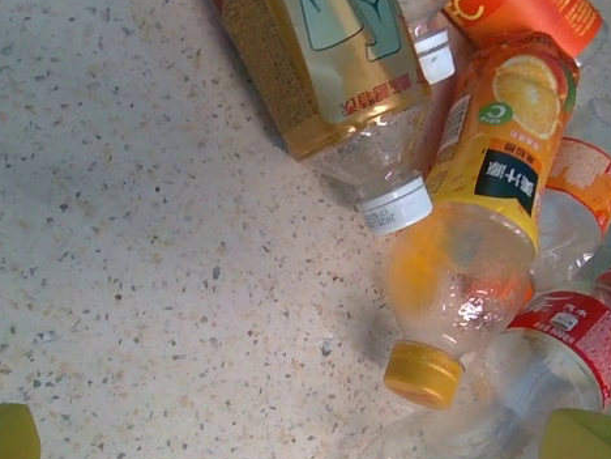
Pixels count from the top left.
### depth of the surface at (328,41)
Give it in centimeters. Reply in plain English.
The image puts the surface at (328,41) at a depth of 19.0 centimeters.

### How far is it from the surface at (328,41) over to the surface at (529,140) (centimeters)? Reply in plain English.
The real-world distance between the surface at (328,41) and the surface at (529,140) is approximately 12.0 centimeters.

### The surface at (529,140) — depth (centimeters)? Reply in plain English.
The distance from the camera to the surface at (529,140) is 25.1 centimeters.

